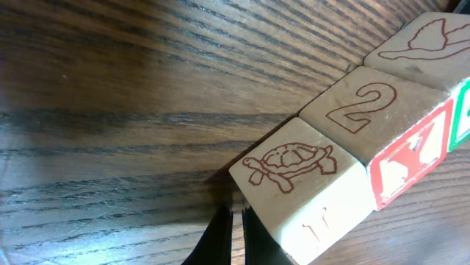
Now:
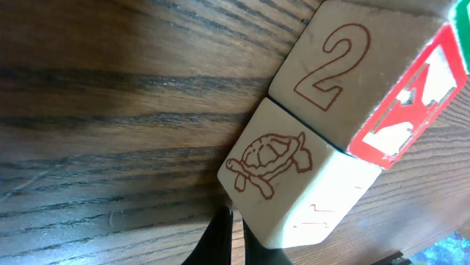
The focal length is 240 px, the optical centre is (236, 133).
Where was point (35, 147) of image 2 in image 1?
[146, 168]
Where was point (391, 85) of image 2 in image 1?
[412, 124]
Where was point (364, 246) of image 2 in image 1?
out of view
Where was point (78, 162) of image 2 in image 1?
[170, 179]
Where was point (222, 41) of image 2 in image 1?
[280, 88]
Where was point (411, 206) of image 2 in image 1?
[443, 227]
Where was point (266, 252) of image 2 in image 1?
on the gripper
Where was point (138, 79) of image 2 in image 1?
[219, 118]
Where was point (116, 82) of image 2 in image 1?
[204, 121]
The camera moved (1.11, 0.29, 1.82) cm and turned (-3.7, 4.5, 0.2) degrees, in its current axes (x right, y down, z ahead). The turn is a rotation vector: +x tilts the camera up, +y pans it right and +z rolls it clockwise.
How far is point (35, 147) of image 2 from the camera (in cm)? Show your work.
Match in image 1: (146, 168)
Lens distortion: small
Without the rotation = (146, 168) rotated by (3.7, -4.5, -0.2) degrees = (125, 154)
Parallax in x = 125 - 35 = 90 px
Pixels from centre = 125 - 236 = -111 px
Depth = (focal length * move right - pixels from centre * move ahead) / parallax = (240 * 1.11 - (-111) * 1.82) / 90 = (266.4 - (-202.02)) / 90 = 468.42 / 90 = 5.2 cm
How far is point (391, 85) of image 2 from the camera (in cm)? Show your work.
Match in image 1: (412, 124)
Lens distortion: small
Without the rotation = (412, 124) rotated by (3.7, -4.5, -0.2) degrees = (385, 109)
Parallax in y = 109 - 85 = 24 px
Pixels from centre = 109 - 133 = -24 px
Depth = (focal length * move down - pixels from centre * move ahead) / parallax = (240 * 0.29 - (-24) * 1.82) / 24 = (69.6 - (-43.68)) / 24 = 113.28 / 24 = 4.7 cm
